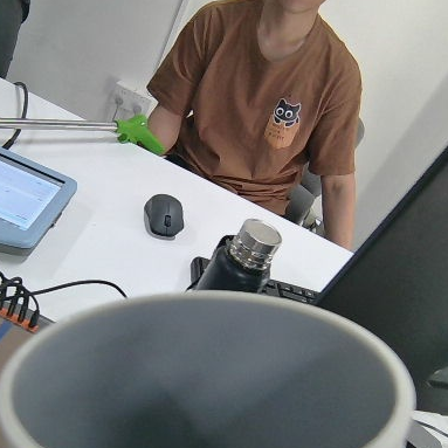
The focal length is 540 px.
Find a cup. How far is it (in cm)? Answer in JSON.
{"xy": [202, 424], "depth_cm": 15.5}
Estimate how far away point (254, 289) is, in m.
0.623
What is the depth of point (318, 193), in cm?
159.6
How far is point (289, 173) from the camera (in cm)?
146.4
